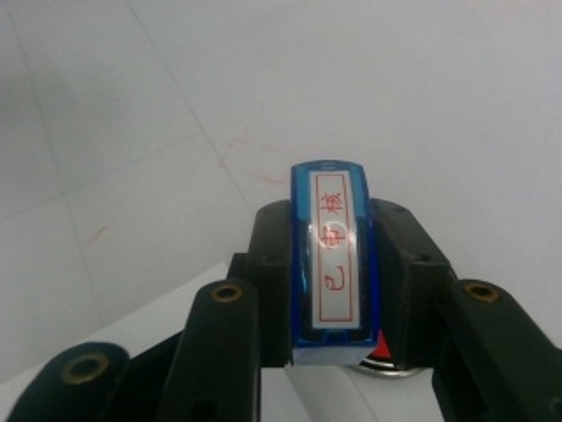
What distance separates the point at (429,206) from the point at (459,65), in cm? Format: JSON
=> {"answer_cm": 12.2}
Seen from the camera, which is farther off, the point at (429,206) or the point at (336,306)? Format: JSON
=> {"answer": "point at (429,206)"}
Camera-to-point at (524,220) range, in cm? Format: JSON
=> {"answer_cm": 19.7}
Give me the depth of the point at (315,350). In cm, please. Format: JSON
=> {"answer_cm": 8.3}
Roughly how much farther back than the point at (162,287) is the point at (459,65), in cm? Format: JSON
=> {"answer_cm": 6.5}
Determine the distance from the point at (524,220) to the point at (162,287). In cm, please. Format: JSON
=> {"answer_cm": 19.3}
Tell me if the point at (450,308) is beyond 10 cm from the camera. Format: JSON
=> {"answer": false}
